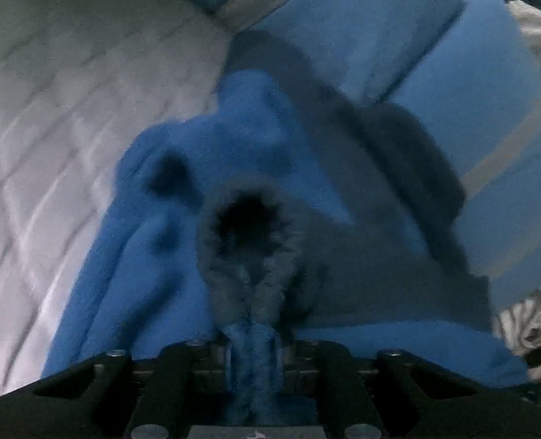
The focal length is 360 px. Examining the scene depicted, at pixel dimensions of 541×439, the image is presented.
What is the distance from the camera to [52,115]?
0.156 metres

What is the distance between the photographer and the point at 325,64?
36.2 centimetres

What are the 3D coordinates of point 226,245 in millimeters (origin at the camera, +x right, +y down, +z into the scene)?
(-17, 10, 138)

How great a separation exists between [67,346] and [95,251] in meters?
0.041

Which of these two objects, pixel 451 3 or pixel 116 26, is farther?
pixel 451 3

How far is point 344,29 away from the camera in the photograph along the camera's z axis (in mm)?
336

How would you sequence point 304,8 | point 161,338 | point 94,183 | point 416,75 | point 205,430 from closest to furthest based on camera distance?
point 205,430 → point 161,338 → point 94,183 → point 304,8 → point 416,75

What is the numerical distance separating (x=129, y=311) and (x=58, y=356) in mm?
31

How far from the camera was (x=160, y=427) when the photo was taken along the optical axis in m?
0.057

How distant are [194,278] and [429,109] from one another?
0.392 metres

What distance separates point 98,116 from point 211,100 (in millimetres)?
110

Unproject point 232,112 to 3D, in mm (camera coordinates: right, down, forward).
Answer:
(-21, -59, 191)

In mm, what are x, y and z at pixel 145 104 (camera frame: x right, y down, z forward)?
(-79, -76, 214)

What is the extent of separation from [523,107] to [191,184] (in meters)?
0.507

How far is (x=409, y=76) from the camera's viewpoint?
398 mm

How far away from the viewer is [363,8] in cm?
32.4

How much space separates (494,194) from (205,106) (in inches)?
17.71

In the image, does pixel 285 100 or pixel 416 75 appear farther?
pixel 416 75

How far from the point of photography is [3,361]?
9.5cm

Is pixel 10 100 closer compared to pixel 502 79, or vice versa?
pixel 10 100

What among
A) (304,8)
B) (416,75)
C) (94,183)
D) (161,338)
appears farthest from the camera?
(416,75)

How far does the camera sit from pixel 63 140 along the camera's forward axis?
15.6 cm

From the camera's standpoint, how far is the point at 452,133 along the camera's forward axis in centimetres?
42.7
